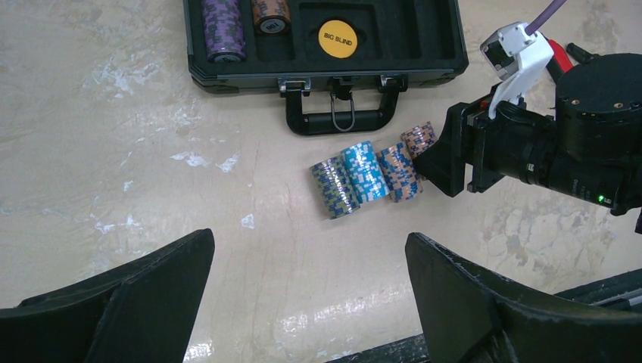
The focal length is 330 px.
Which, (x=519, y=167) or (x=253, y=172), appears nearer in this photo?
(x=519, y=167)

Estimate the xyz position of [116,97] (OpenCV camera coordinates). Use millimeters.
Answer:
(-228, -93, 354)

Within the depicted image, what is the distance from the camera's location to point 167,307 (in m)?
0.104

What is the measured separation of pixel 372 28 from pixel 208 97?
0.695 feet

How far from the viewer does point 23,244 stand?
1.052 feet

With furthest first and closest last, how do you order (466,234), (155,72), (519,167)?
(466,234), (155,72), (519,167)

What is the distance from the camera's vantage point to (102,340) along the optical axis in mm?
74

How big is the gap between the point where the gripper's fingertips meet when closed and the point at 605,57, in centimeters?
24.2

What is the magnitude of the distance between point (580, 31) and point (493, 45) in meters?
0.408

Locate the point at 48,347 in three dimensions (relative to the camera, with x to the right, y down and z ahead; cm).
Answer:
(-5.1, 3.0, 5.9)

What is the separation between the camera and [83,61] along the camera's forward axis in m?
0.349

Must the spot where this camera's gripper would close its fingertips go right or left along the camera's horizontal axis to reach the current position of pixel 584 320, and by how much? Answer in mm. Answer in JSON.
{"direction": "right", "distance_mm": 46}

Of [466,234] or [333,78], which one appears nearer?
[333,78]

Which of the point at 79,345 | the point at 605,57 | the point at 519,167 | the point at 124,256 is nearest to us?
the point at 79,345

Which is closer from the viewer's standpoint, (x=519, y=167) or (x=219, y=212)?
(x=519, y=167)

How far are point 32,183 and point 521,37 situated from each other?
0.478m

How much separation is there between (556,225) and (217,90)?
0.518 meters

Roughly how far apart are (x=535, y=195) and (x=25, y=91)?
654 millimetres

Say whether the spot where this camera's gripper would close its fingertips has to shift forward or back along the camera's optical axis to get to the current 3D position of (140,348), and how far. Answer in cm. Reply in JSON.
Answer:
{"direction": "back", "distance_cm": 5.9}

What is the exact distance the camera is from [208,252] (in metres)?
0.141

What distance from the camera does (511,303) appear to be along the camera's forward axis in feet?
0.228

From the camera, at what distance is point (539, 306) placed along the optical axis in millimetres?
67

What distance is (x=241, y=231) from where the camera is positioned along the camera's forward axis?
0.375 meters

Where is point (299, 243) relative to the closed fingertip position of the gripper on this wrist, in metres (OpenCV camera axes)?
(-0.024, 0.048, 0.242)

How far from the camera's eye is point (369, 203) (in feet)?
1.371

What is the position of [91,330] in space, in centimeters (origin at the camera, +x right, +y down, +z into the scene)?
(-5.1, 3.2, 7.0)

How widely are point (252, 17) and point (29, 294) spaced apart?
359 mm
